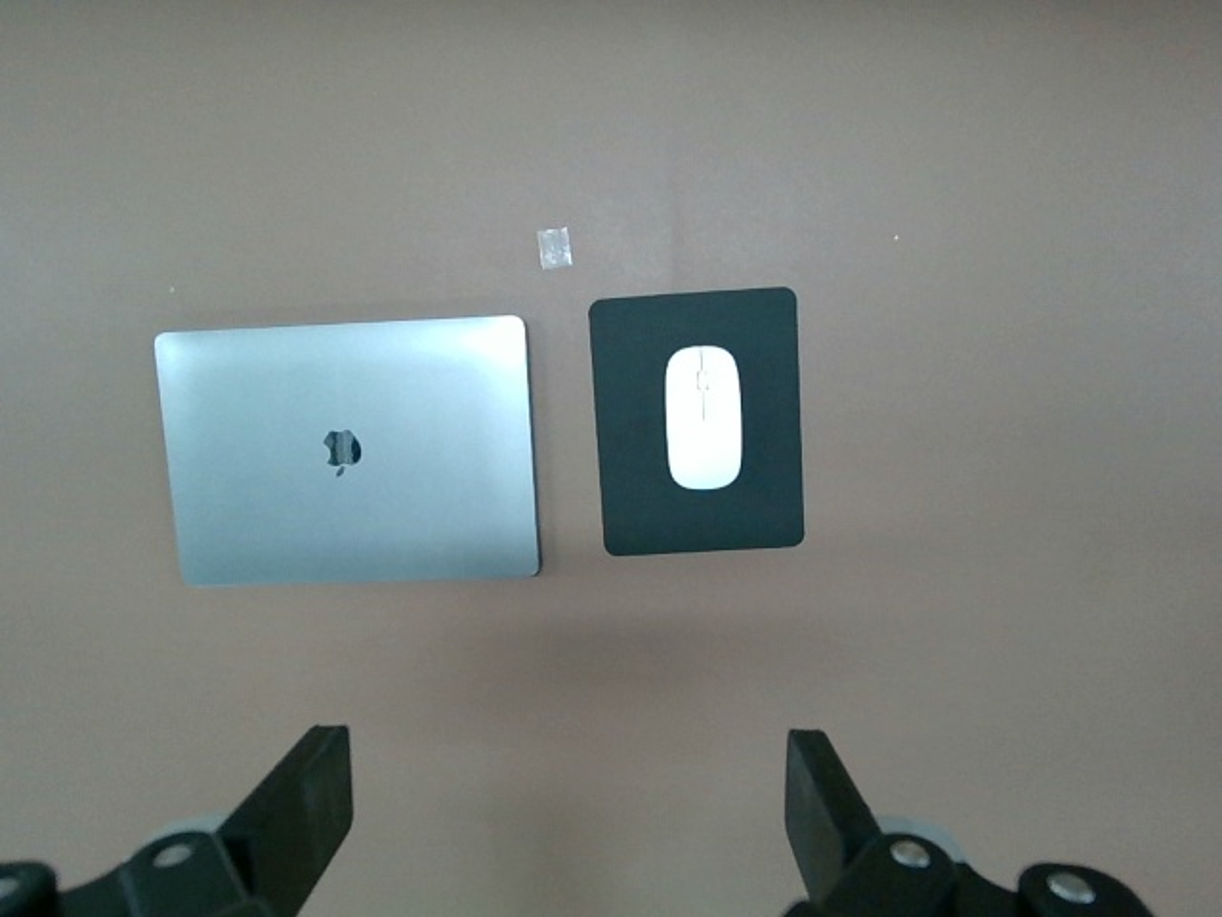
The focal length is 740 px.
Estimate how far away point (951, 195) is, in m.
0.563
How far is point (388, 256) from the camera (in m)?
0.586
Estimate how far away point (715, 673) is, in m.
0.620
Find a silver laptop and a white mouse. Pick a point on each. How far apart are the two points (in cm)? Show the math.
Silver laptop: pixel (340, 453), depth ≈ 59.9 cm
White mouse: pixel (701, 373), depth ≈ 58.7 cm
Offset in the image plane ≈ 29.8 cm
Depth offset = 59.9 − 58.7 = 1.2 cm
Total distance = √(offset in the image plane² + depth offset²) = √(29.8² + 1.2²) = 29.8 cm
